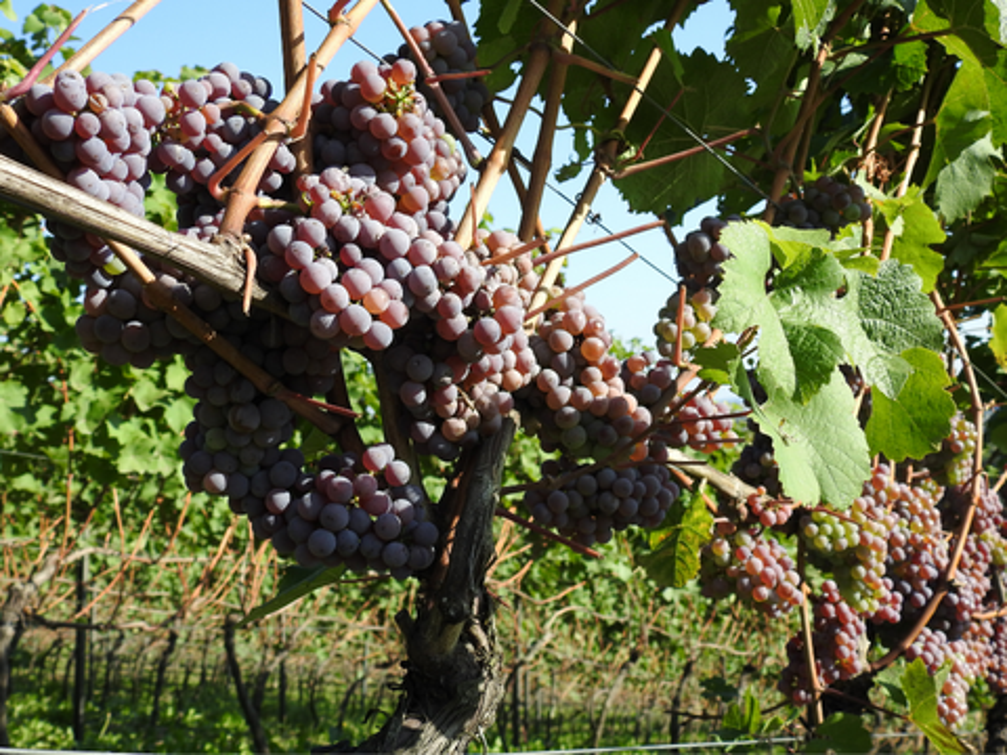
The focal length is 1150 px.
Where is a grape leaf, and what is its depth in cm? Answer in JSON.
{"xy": [821, 313], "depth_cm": 62.9}
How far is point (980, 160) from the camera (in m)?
0.978
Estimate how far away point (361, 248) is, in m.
0.580
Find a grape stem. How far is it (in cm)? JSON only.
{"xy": [546, 135], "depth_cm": 74.0}
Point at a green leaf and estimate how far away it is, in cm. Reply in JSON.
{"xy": [815, 441], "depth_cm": 63.9}
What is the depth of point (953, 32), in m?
0.852
